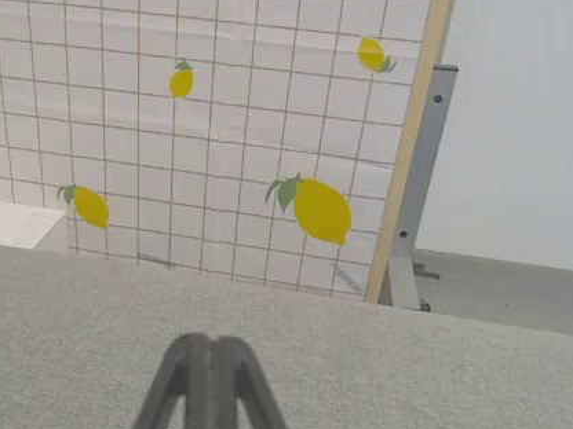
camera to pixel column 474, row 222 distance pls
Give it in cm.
113.8 cm, roughly.

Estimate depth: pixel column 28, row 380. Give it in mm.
326 mm or so.

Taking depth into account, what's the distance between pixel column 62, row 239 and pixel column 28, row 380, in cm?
That's roughly 67.6 cm.

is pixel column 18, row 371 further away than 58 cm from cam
no

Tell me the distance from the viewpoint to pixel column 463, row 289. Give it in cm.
118.9 cm from the camera.

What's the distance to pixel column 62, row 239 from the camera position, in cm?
Roughly 97.1 cm.

